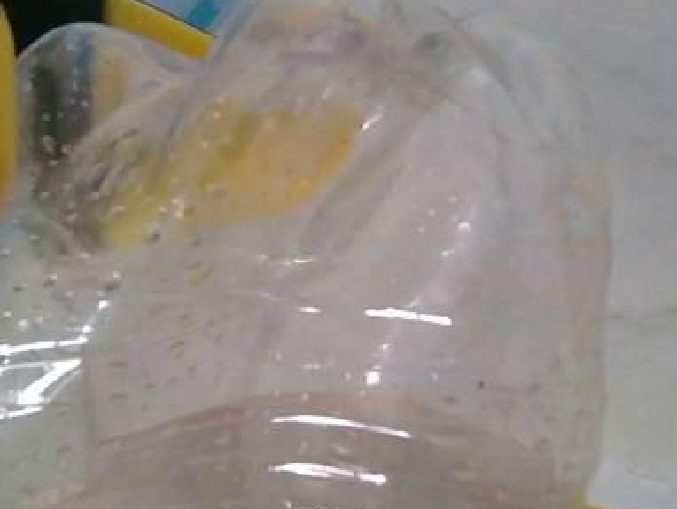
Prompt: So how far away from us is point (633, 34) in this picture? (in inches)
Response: 17.0 in.

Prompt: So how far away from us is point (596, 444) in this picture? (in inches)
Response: 12.2 in.

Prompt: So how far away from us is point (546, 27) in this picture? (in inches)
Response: 18.4 in.

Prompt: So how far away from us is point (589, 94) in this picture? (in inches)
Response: 16.7 in.

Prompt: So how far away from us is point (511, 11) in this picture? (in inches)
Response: 19.3 in.

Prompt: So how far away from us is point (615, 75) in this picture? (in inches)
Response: 16.6 in.

